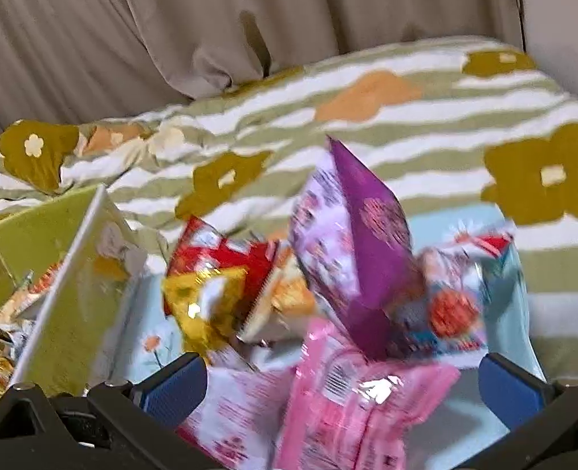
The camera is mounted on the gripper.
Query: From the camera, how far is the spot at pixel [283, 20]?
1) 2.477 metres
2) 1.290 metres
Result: 2
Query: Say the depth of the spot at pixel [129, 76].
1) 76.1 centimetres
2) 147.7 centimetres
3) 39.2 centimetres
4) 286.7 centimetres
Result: 2
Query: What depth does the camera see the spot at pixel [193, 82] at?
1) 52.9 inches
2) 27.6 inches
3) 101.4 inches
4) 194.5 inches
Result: 1
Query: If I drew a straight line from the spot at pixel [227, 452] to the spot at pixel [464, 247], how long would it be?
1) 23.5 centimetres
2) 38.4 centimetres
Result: 1
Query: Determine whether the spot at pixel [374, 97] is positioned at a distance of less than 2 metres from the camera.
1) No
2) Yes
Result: 2
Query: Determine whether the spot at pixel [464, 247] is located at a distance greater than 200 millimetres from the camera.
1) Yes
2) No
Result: 1
